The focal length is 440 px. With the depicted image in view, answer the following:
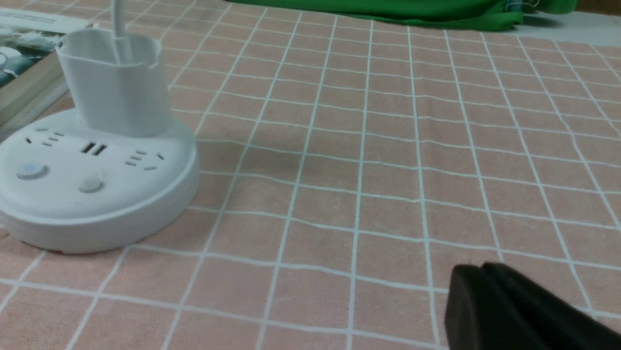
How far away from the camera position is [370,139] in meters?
0.40

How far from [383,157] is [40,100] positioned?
0.31m

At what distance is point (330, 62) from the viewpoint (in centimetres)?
51.2

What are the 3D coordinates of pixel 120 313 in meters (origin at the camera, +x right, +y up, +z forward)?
(-0.112, -0.073, 0.248)

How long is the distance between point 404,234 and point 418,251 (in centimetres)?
1.6

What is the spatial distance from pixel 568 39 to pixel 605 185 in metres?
0.34

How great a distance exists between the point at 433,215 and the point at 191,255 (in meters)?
0.18

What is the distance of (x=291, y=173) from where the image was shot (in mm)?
354

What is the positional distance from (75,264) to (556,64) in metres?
0.57

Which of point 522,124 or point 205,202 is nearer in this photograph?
point 205,202

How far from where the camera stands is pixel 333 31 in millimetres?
581

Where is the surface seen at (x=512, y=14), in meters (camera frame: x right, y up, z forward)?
(0.275, 0.241, 0.634)

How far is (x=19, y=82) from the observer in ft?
1.26

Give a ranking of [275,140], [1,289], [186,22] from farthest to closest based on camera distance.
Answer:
[186,22], [275,140], [1,289]

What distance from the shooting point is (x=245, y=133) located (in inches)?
15.35

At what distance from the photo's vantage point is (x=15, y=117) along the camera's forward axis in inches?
14.64

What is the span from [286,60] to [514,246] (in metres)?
0.32

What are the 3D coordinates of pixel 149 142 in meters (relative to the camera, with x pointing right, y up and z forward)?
(-0.122, 0.029, 0.316)

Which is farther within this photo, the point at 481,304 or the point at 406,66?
the point at 406,66

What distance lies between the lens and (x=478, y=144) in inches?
16.11

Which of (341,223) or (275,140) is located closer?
(341,223)

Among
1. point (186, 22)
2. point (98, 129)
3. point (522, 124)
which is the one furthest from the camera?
point (186, 22)

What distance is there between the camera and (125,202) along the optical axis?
274 millimetres
